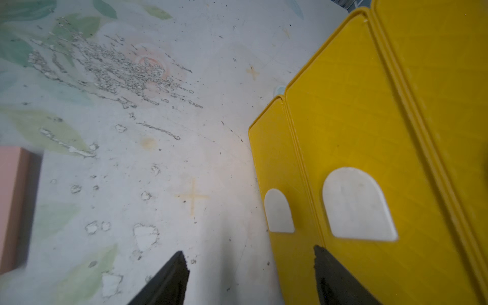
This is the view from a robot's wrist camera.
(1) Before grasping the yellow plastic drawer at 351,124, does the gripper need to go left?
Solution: no
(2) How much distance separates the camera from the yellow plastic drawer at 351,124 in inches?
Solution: about 3.9 in
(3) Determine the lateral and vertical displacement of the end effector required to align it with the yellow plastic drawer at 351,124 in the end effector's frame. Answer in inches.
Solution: right 2.4 in and up 2.3 in
